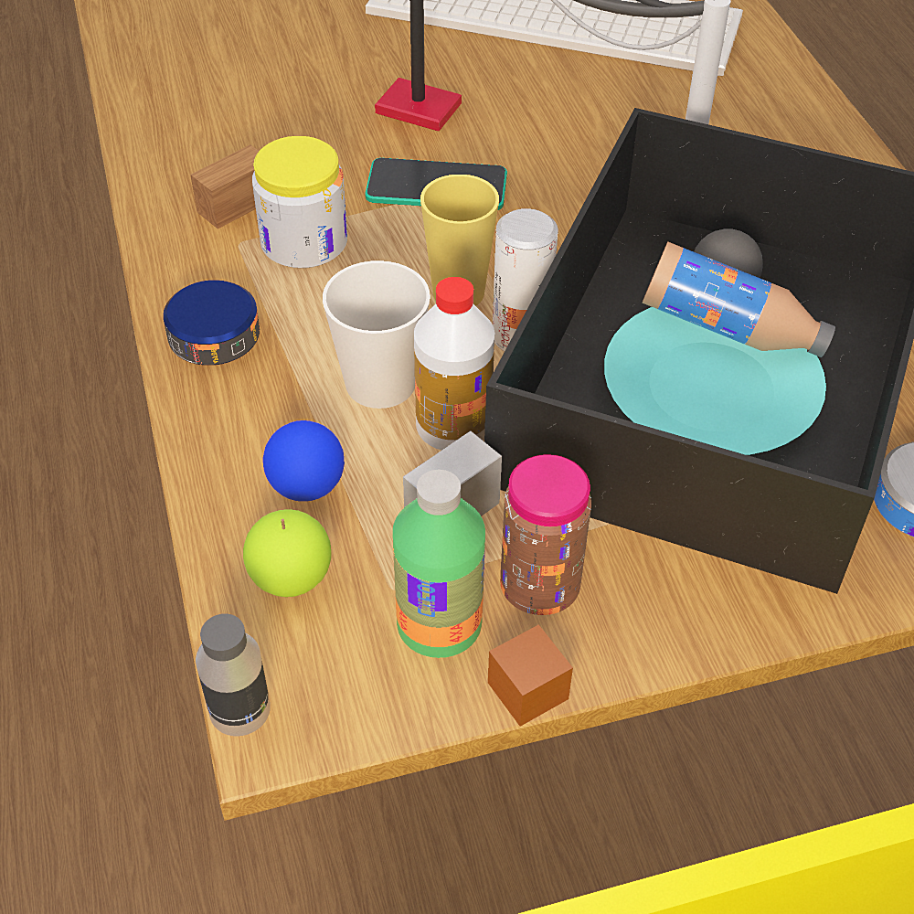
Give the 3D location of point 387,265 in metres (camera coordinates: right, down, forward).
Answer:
(-0.060, -0.165, 1.150)

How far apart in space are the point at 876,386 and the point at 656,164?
12.10 inches

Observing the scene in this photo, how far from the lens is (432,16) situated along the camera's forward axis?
5.186 ft

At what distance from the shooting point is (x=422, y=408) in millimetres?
1125

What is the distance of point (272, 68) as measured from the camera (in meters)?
1.530

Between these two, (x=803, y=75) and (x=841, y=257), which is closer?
(x=841, y=257)

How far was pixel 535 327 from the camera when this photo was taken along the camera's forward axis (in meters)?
1.112

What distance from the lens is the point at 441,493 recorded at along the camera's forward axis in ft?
2.968

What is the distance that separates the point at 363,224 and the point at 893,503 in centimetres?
58.9

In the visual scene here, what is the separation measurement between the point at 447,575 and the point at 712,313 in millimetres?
395

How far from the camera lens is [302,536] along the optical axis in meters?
1.010

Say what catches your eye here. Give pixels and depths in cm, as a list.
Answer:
- can (519, 267): 114.0 cm
- cup (376, 307): 118.0 cm

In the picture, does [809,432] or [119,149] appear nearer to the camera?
[809,432]

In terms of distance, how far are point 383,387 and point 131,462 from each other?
133.7cm

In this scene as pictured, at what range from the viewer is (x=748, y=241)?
1232 millimetres

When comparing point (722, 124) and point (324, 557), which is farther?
point (722, 124)

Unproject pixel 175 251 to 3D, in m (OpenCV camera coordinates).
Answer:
(-0.279, -0.203, 1.317)

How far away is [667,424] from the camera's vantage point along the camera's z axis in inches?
45.37
